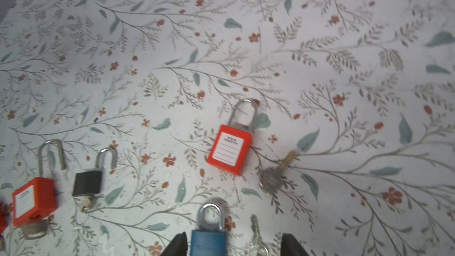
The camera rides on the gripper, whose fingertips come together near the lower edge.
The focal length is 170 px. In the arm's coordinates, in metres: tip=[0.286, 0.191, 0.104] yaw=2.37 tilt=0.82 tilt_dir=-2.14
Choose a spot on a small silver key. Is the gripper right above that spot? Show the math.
Small silver key: at (258, 249)
Spot straight below the gripper: (251, 226)
Gap right in the image ≈ 0.006 m
Gap up in the image ≈ -0.019 m
Image right, in the arm's axes = (cos(yaw), sin(yaw)) = (cos(2.37), sin(2.37)) = (-0.717, 0.697)
Image up, in the arm's axes = (-sin(yaw), cos(yaw)) = (-0.697, -0.717)
Move = gap right × image right + gap up × image up = 0.006 × (-0.717, 0.697) + (-0.019) × (-0.697, -0.717) = (0.009, 0.018) m
New position = tip + move = (0.286, 0.191) + (0.009, 0.018) = (0.295, 0.209) m
Length of the move = √(0.009² + 0.018²) = 0.02012 m
Lined up (within 0.02 m)? 0.02012 ≥ 0.02, so no
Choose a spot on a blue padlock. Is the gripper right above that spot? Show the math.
Blue padlock: at (207, 253)
Spot straight below the gripper: (251, 226)
Gap right in the image ≈ -0.043 m
Gap up in the image ≈ -0.022 m
Image right, in the arm's axes = (cos(yaw), sin(yaw)) = (cos(2.37), sin(2.37)) = (-0.717, 0.697)
Image up, in the arm's axes = (-sin(yaw), cos(yaw)) = (-0.697, -0.717)
Move = gap right × image right + gap up × image up = -0.043 × (-0.717, 0.697) + (-0.022) × (-0.697, -0.717) = (0.046, -0.014) m
New position = tip + move = (0.286, 0.191) + (0.046, -0.014) = (0.332, 0.177) m
Length of the move = √(0.046² + (-0.014)²) = 0.048 m
Lined up (within 0.02 m)? 0.048 ≥ 0.02, so no
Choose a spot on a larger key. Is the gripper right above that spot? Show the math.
Larger key: at (273, 175)
Spot straight below the gripper: (251, 226)
Gap right in the image ≈ 0.025 m
Gap up in the image ≈ 0.048 m
Image right, in the arm's axes = (cos(yaw), sin(yaw)) = (cos(2.37), sin(2.37)) = (-0.717, 0.697)
Image up, in the arm's axes = (-sin(yaw), cos(yaw)) = (-0.697, -0.717)
Move = gap right × image right + gap up × image up = 0.025 × (-0.717, 0.697) + 0.048 × (-0.697, -0.717) = (-0.051, -0.017) m
New position = tip + move = (0.286, 0.191) + (-0.051, -0.017) = (0.235, 0.174) m
Length of the move = √((-0.051)² + (-0.017)²) = 0.054 m
Lined up (within 0.02 m)? 0.054 ≥ 0.02, so no
